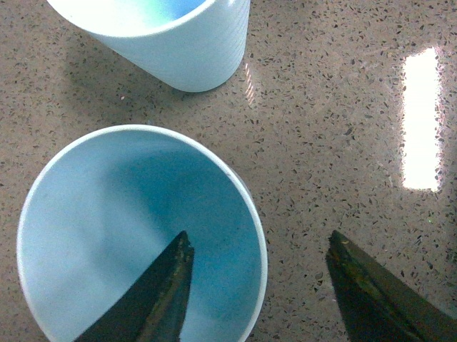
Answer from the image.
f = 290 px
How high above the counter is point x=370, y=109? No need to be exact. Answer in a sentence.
Relative to the counter, the height of point x=370, y=109 is 0.00m.
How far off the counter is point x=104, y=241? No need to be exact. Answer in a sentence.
Point x=104, y=241 is 0.04m above the counter.
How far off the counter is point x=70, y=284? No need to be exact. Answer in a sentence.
Relative to the counter, the height of point x=70, y=284 is 0.06m.
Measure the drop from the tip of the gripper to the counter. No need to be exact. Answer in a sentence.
To bring its tips level with the counter, the hand must descend 0.06m.
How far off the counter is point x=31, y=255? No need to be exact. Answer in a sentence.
Relative to the counter, the height of point x=31, y=255 is 0.08m.
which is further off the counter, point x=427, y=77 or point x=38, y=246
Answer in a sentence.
The one that's higher is point x=38, y=246.
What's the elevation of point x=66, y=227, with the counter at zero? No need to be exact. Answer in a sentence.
Point x=66, y=227 is 0.06m above the counter.
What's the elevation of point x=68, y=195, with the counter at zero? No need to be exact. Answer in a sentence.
Point x=68, y=195 is 0.06m above the counter.
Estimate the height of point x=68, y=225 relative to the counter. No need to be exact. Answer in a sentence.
Measured up from the counter, point x=68, y=225 is at 0.06m.
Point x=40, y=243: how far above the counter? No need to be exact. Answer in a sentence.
Point x=40, y=243 is 0.07m above the counter.
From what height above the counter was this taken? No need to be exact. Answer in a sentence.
The lens's height over the counter is 0.16m.
